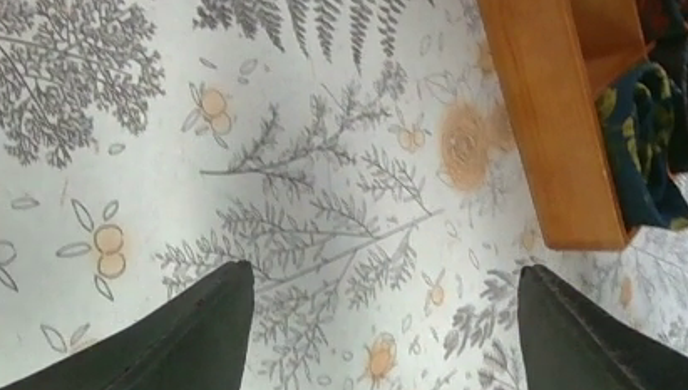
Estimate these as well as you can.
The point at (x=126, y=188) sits 23.5 cm from the camera.
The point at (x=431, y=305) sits 34.4 cm from the camera.
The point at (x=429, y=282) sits 34.3 cm from the camera.
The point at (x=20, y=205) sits 21.1 cm from the camera.
